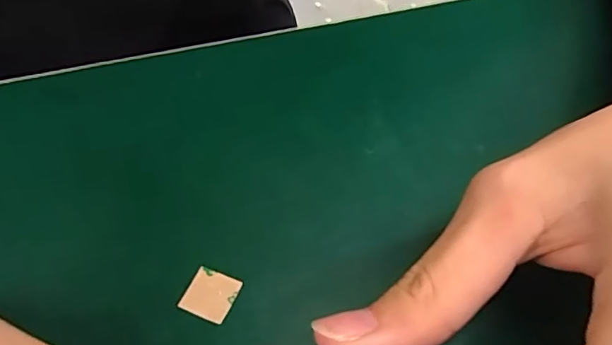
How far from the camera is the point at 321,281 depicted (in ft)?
0.533

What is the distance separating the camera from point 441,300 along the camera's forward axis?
12.4cm

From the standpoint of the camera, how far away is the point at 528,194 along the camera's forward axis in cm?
13.0

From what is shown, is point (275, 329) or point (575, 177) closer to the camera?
point (575, 177)

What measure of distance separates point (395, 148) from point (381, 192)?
0.022 meters

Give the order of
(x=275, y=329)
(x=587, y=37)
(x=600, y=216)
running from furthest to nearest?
(x=587, y=37)
(x=275, y=329)
(x=600, y=216)

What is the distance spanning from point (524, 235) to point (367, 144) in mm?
82

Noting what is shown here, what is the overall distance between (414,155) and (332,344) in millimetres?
96

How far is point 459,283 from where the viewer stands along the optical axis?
12.6 cm

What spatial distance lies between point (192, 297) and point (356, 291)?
0.052 metres

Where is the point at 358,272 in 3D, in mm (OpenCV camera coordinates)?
(17, 33, 164)

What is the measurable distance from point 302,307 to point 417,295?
0.144 ft

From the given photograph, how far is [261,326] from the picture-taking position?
15.5cm

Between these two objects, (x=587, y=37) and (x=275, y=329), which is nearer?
(x=275, y=329)

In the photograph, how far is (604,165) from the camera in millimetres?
126

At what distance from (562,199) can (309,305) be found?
7.9 centimetres

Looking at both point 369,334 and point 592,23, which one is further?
point 592,23

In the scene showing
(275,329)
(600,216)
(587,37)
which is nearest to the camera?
(600,216)

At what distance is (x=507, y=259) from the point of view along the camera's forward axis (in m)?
0.129

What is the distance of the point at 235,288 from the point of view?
0.163 meters

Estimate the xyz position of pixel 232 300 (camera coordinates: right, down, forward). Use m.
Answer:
(-0.023, 0.041, 0.161)

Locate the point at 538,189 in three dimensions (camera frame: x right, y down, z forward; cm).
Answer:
(6.0, 0.4, 12.9)

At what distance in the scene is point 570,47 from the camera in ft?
0.858
